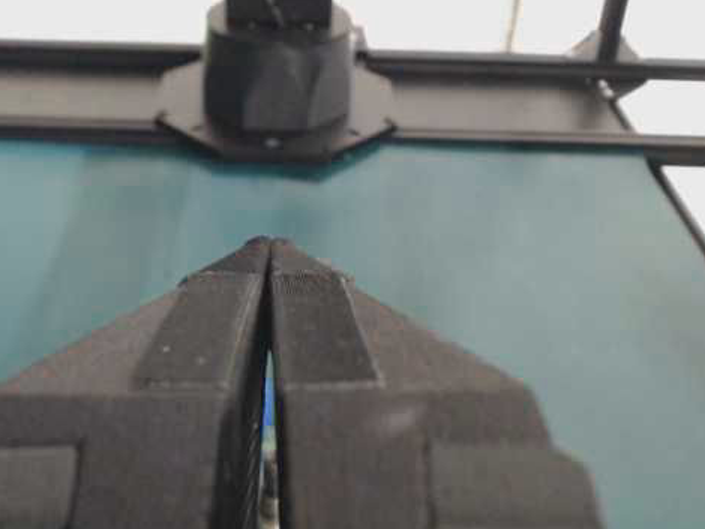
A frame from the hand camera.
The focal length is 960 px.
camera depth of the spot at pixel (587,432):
0.538 m.
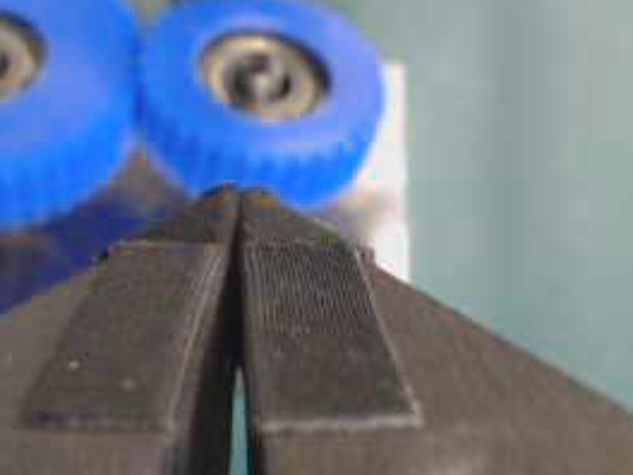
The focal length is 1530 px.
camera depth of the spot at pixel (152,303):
0.121 m.
